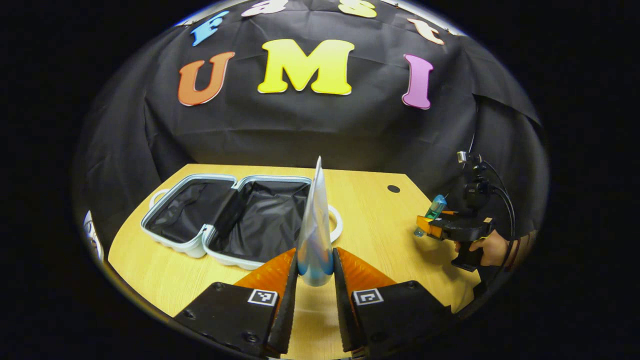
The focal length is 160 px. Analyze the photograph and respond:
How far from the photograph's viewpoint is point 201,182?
16.55 inches

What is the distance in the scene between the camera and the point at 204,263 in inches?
9.42

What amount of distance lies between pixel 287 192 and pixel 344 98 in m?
0.416

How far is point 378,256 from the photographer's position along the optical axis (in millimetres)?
322

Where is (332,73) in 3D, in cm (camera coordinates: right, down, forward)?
(4.7, -42.8, 43.0)

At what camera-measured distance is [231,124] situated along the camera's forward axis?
1.692 ft

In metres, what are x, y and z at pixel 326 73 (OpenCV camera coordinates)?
(0.025, -0.428, 0.428)

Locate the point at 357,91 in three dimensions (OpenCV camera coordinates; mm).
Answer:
(136, -365, 468)

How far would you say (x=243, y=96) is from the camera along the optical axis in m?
0.459

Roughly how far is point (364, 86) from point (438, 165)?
0.516m

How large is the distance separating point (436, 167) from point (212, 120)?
40.14 inches

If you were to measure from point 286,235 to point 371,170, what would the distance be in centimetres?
48.6

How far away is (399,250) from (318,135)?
50.4 centimetres

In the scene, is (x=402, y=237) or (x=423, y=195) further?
(x=423, y=195)

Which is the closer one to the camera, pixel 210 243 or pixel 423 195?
pixel 210 243

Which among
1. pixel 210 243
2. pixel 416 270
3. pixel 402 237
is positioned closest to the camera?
pixel 210 243

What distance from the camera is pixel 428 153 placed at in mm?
596

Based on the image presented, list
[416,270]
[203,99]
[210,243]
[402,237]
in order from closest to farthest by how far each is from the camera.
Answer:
[210,243]
[416,270]
[402,237]
[203,99]

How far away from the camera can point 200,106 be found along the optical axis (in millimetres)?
453

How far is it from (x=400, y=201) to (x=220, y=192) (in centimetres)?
59.1

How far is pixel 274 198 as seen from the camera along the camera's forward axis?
45.6 cm

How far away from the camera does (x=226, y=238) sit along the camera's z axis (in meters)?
0.294

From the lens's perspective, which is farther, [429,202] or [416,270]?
[429,202]
